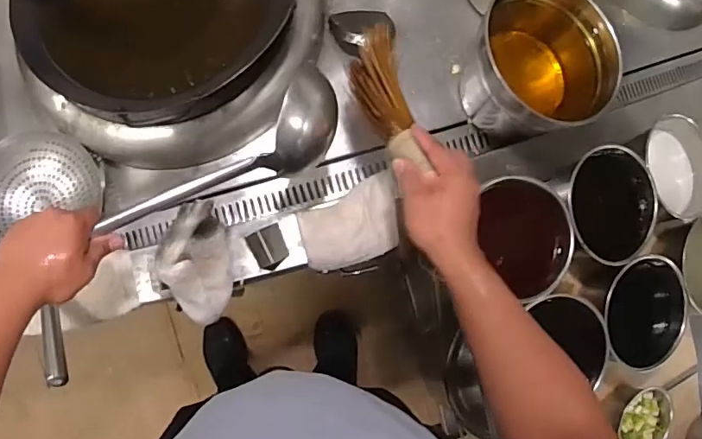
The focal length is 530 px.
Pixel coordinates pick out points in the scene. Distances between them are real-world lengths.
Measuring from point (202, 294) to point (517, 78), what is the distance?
61.8 centimetres

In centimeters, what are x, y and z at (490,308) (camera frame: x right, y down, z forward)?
(14.7, 9.4, 53.9)

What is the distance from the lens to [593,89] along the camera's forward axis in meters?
0.790

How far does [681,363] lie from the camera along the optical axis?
83.3 centimetres

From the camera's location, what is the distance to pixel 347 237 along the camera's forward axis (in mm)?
779

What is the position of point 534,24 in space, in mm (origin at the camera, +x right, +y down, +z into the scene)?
(291, -286, 745)

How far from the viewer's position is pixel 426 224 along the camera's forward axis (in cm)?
57.9

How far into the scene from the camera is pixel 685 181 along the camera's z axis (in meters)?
0.819

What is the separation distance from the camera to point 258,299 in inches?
59.54

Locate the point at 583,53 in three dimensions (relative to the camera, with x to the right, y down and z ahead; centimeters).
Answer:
(38.4, -24.9, 77.1)

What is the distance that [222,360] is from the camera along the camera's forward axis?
1507 mm

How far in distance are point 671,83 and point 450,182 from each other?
0.734m

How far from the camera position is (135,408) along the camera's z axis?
145.2cm

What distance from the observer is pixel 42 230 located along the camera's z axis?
1.581ft
